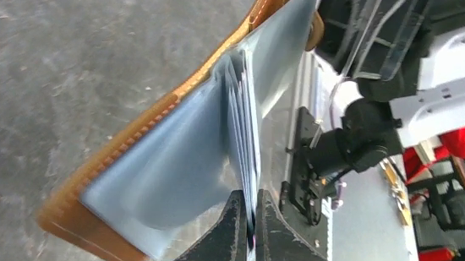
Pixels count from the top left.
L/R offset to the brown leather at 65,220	0.063m left
